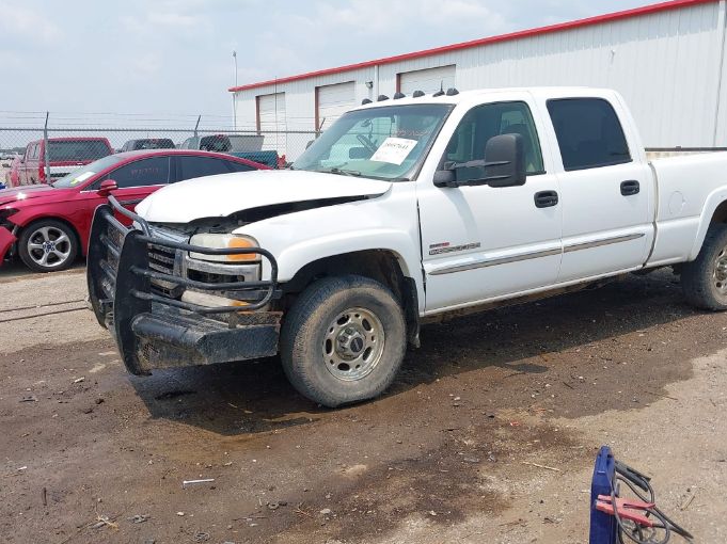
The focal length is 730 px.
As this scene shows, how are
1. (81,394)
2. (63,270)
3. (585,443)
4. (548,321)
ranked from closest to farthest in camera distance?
(585,443), (81,394), (548,321), (63,270)

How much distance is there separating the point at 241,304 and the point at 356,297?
29.1 inches

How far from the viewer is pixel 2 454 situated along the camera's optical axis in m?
4.27

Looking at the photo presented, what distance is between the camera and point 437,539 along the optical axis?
3267 mm

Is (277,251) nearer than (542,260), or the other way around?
(277,251)

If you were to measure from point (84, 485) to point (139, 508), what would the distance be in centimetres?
45

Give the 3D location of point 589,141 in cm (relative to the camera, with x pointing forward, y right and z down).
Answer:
(583, 179, -104)

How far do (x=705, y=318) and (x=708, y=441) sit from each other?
9.67 ft

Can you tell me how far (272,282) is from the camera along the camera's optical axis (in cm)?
418

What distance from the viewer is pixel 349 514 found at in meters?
3.51

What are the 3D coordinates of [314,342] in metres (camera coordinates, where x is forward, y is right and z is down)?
(4.49, -0.30, 0.44)

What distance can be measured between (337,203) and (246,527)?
6.95ft

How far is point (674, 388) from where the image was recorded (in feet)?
16.8

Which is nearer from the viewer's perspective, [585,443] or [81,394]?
[585,443]

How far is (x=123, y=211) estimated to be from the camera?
16.5ft

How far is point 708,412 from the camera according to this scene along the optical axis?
4684 mm

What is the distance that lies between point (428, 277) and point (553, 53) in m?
14.9

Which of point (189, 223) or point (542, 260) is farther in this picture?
point (542, 260)

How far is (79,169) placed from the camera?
448 inches

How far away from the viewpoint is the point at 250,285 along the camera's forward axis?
412 centimetres

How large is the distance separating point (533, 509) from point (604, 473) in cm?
60

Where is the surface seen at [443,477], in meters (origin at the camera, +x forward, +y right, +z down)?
(3.87, 0.43, 1.09)

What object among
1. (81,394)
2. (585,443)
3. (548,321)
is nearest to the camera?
(585,443)
